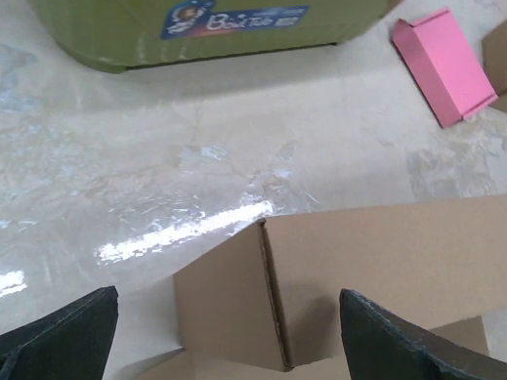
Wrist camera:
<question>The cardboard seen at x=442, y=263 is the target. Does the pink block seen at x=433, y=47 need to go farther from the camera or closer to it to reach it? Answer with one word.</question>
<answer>Closer.</answer>
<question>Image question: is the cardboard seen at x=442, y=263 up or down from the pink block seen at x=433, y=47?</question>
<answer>Down.</answer>
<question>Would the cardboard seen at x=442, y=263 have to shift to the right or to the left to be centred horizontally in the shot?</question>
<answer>Left.</answer>
